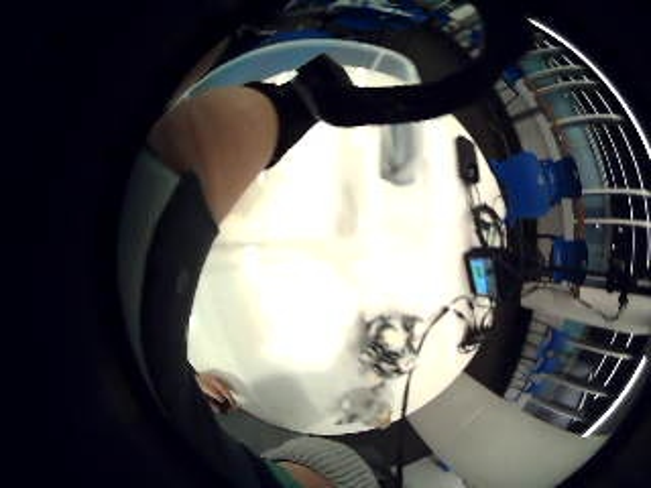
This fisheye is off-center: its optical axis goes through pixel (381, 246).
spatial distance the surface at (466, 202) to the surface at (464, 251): 12.8 cm
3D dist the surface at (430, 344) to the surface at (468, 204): 36.8 cm
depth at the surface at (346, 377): 27.0 cm
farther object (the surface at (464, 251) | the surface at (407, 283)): The surface at (464, 251)
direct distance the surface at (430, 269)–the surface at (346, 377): 28.9 cm
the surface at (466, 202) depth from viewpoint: 39.0 cm
